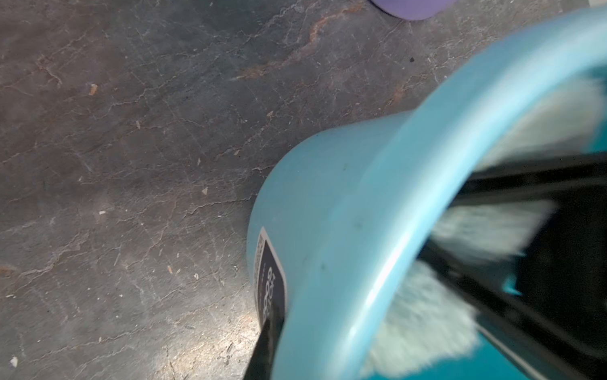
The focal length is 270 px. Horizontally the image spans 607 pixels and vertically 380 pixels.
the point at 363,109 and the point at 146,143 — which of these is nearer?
the point at 146,143

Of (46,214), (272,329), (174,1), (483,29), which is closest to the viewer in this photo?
(272,329)

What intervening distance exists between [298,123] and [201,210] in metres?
0.119

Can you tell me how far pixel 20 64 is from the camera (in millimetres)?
193

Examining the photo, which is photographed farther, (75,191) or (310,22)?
(310,22)

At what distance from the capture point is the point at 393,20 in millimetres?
313

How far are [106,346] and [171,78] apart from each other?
0.207 metres

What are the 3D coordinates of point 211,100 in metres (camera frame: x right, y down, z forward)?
(-0.082, -0.075, 0.239)

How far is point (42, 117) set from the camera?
0.644 feet

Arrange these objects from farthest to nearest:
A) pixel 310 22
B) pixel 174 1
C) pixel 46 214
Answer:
pixel 310 22 → pixel 174 1 → pixel 46 214

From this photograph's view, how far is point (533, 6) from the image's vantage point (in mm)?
407

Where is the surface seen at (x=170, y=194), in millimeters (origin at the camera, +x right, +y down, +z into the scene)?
(-112, 3, 225)

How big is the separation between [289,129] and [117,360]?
22.9cm

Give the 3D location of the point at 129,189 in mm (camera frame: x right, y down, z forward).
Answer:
(-141, -1, 215)

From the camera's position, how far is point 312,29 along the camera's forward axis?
0.276 meters

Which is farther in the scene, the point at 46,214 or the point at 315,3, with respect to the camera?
the point at 315,3

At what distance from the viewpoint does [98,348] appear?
0.204 meters

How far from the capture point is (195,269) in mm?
230

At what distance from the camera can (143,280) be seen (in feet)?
0.709

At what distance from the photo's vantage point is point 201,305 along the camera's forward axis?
0.756ft

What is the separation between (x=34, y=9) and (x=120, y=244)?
0.177m

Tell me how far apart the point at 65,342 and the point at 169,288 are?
0.249 feet

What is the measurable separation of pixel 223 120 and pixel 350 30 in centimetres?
16.7
